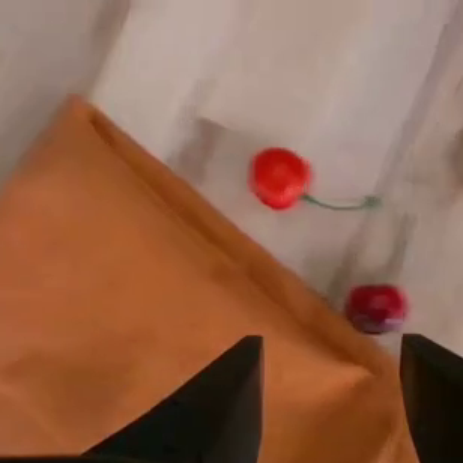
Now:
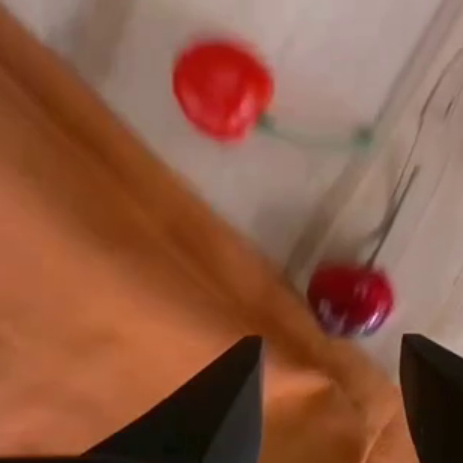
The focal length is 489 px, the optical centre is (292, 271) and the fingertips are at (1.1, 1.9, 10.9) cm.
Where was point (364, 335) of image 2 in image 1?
[387, 334]
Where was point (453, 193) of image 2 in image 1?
[439, 232]
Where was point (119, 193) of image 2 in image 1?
[214, 250]
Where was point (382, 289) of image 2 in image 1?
[396, 300]
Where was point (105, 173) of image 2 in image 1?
[205, 239]
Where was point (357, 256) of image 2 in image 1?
[375, 282]
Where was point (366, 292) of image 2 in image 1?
[382, 302]
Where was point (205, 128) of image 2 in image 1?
[267, 204]
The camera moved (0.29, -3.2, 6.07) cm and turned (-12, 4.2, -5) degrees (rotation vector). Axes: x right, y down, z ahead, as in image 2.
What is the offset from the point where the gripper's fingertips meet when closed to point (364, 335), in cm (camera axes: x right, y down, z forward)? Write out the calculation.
Same point in image 1: (387, 334)
Lens distortion: small
With the camera's turn undone = (387, 334) rotated by (12, -4.2, 5) degrees = (348, 237)
Disparity in y = 237 - 335 = -98 px
Pixels from centre = 237 - 271 = -34 px
Depth = (focal length * move down - pixels from centre * move ahead) / disparity = (489 * (-3.2) - (-34) * 6.07) / (-98) = (-1564.8 - (-206.38)) / (-98) = -1358.42 / (-98) = 13.9 cm
Right of the camera = (x - centre x) * depth / focal length = (364 - 292) * 13.9 / 489 = 2.0 cm
Down from the camera = (y - centre y) * depth / focal length = (335 - 271) * 13.9 / 489 = 1.8 cm
Offset = (right, down, depth) - fingertips = (2.0, 1.8, 13.9) - (1.1, 1.9, 10.9) = (0.9, -0.1, 3.0) cm
Would closing now pinch that exact spot? no
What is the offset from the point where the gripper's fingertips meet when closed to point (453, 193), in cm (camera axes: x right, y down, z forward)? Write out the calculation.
Same point in image 1: (439, 232)
Lens distortion: small
With the camera's turn undone = (439, 232) rotated by (12, -4.2, 5) degrees = (413, 139)
Disparity in y = 139 - 193 = -54 px
Pixels from centre = 139 - 271 = -132 px
Depth = (focal length * move down - pixels from centre * move ahead) / disparity = (489 * (-3.2) - (-132) * 6.07) / (-54) = (-1564.8 - (-801.24)) / (-54) = -763.56 / (-54) = 14.1 cm
Right of the camera = (x - centre x) * depth / focal length = (453 - 292) * 14.1 / 489 = 4.6 cm
Down from the camera = (y - centre y) * depth / focal length = (193 - 271) * 14.1 / 489 = -2.2 cm
Offset = (right, down, depth) - fingertips = (4.6, -2.2, 14.1) - (1.1, 1.9, 10.9) = (3.5, -4.1, 3.2) cm
Would closing now pinch that exact spot? no
